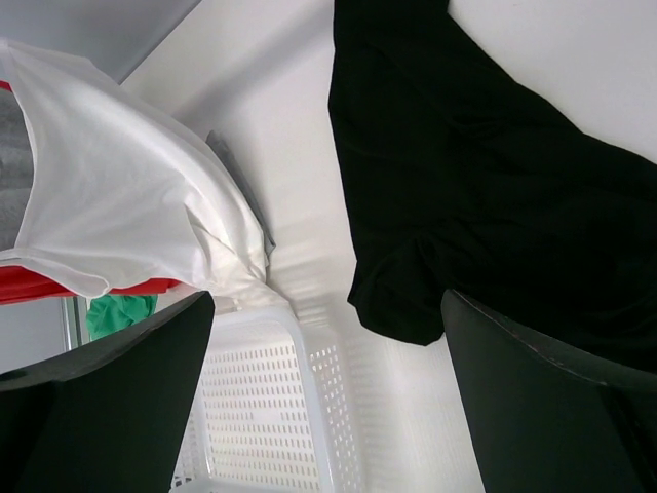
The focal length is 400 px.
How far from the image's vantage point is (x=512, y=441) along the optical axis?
93mm

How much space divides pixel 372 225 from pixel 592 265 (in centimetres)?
19.2

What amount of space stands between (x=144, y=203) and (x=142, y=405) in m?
0.401

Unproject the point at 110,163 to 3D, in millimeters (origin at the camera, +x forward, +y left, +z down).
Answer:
(427, 235, -95)

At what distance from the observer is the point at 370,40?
399 millimetres

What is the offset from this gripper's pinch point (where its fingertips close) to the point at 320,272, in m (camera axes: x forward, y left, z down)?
(0.311, 0.009, 0.006)

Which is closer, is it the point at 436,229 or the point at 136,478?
the point at 136,478

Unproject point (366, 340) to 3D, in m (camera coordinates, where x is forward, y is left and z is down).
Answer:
(0.424, -0.039, 0.094)

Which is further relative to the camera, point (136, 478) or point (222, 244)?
point (222, 244)

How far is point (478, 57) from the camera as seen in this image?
1.136 ft

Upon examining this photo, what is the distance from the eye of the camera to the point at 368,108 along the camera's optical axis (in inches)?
15.83

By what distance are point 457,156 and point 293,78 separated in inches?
9.58

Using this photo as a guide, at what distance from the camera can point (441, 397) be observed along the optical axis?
37.6 centimetres

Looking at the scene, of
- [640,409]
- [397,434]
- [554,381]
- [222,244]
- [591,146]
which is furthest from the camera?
[222,244]

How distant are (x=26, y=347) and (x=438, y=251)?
2.788 ft

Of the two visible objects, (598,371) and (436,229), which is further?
(436,229)

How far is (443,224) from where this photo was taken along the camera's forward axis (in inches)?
14.06

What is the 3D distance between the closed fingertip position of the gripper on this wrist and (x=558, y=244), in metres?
0.235

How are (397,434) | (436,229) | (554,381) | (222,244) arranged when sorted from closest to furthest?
1. (554,381)
2. (436,229)
3. (397,434)
4. (222,244)

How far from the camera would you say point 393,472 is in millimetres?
405

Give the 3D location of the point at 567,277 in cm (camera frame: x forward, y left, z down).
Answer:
(30.1, -18.0, 2.0)

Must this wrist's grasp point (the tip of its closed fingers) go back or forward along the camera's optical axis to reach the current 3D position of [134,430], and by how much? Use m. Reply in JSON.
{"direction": "back", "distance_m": 0.057}

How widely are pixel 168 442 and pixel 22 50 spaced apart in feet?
1.415

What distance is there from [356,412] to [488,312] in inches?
13.84

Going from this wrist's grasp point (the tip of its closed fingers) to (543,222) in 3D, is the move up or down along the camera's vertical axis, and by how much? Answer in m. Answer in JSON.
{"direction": "up", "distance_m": 0.040}

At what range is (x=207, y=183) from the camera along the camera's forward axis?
0.463 metres

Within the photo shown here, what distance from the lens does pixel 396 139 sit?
38.4 centimetres
